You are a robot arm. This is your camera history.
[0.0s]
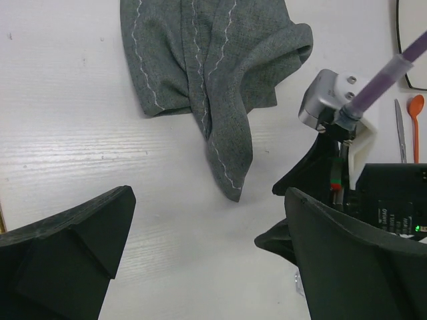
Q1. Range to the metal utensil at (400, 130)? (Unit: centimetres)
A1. 52.4 centimeters

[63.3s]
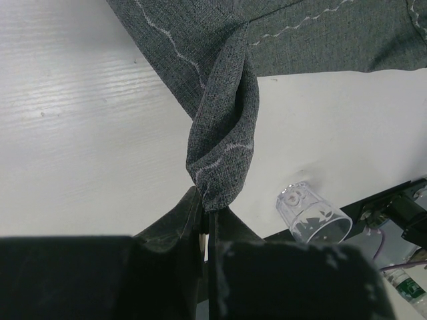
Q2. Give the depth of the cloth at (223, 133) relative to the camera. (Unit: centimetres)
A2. 11.8 centimeters

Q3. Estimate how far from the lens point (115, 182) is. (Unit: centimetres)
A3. 29.1 centimeters

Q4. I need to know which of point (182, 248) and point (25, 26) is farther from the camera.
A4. point (25, 26)

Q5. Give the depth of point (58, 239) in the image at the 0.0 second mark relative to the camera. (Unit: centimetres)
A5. 8.1 centimeters

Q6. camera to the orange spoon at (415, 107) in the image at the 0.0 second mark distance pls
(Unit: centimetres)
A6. 53.6 centimeters

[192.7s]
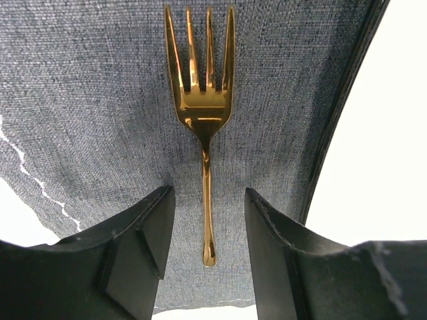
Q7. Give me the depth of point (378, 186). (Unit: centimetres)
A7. 14.4 centimeters

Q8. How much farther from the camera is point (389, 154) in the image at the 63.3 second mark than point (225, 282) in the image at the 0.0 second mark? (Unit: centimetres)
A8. 12.0 centimeters

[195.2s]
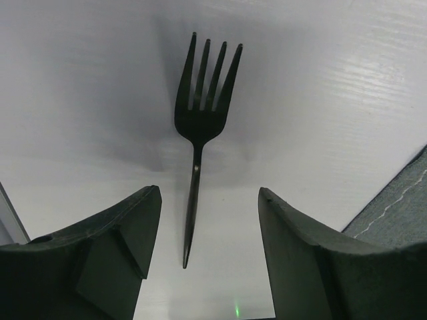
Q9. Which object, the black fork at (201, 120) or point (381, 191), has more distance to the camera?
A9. point (381, 191)

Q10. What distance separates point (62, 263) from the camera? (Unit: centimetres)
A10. 5.7 centimeters

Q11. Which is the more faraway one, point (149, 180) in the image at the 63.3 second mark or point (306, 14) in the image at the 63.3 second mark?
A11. point (149, 180) in the image at the 63.3 second mark

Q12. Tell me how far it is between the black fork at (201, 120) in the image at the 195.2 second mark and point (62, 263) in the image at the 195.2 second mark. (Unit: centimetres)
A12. 9.2 centimeters

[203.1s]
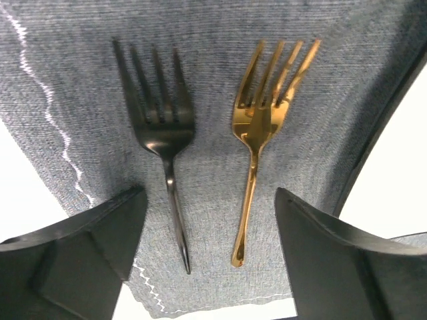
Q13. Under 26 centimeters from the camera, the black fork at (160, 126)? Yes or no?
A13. yes

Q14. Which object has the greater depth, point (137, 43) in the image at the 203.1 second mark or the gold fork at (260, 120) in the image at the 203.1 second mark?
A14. the gold fork at (260, 120) in the image at the 203.1 second mark

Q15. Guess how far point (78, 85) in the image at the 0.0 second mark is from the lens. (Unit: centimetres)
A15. 30.0 centimeters

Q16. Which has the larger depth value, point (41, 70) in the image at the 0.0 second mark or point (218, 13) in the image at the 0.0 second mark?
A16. point (218, 13) in the image at the 0.0 second mark

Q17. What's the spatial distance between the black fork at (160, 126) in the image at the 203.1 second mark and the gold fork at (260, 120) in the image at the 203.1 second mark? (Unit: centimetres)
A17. 4.4 centimeters

